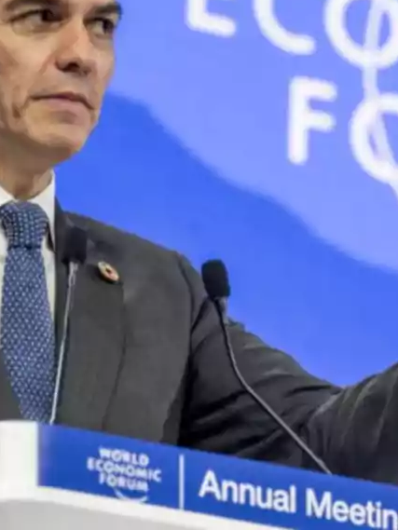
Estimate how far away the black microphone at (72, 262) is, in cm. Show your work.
Edge pixels: (74, 225), (54, 423)
Real size across the line of sight ≈ 26.1 cm
Size in the image = √((74 - 54)² + (423 - 225)²) = 199 px
Focal length ≈ 3960 px
Distance = focal length × real size / size in the image = 3960 × 26.1 / 199 = 519.4 cm
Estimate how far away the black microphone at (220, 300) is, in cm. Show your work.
Edge pixels: (211, 259), (319, 470)
Real size across the line of sight ≈ 29.1 cm
Size in the image = √((319 - 211)² + (470 - 259)²) = 237 px
Distance = focal length × real size / size in the image = 3960 × 29.1 / 237 = 486.2 cm
